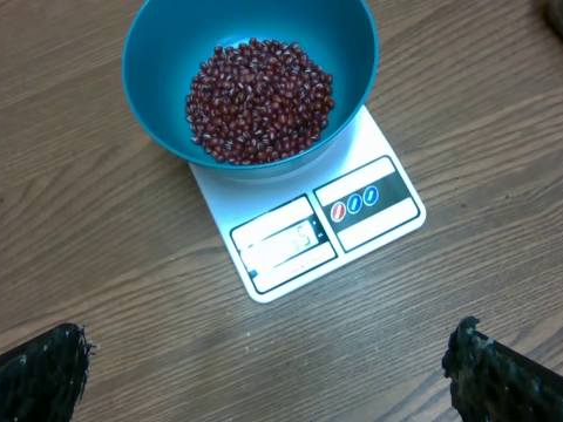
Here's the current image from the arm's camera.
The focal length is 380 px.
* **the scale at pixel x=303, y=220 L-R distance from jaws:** right by 0.025 m
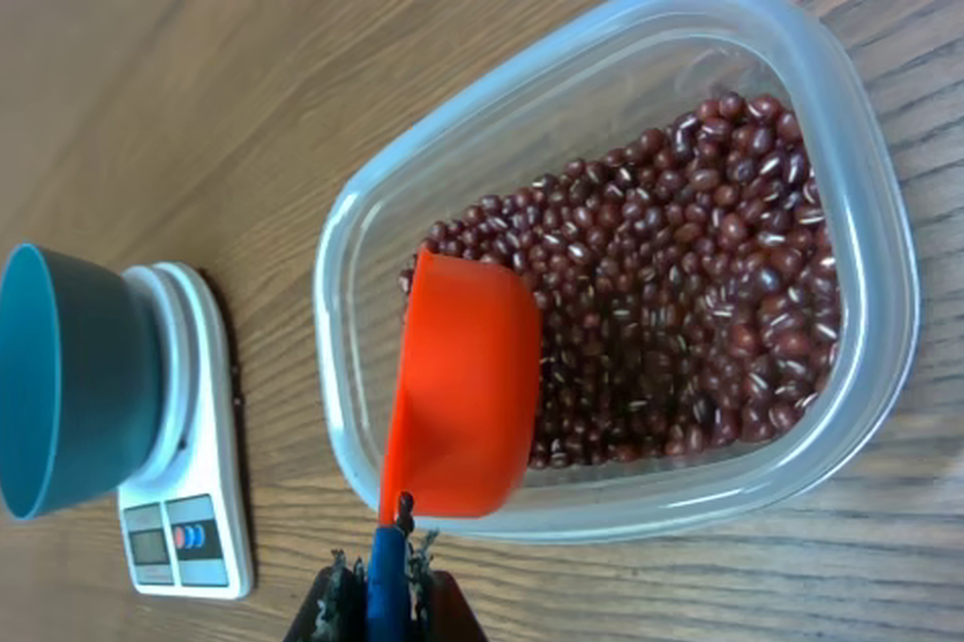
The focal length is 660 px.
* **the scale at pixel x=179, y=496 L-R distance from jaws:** left by 0.145 m
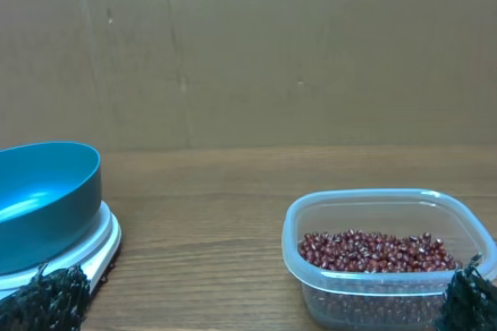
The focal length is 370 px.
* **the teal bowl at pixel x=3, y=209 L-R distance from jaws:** left by 0.292 m
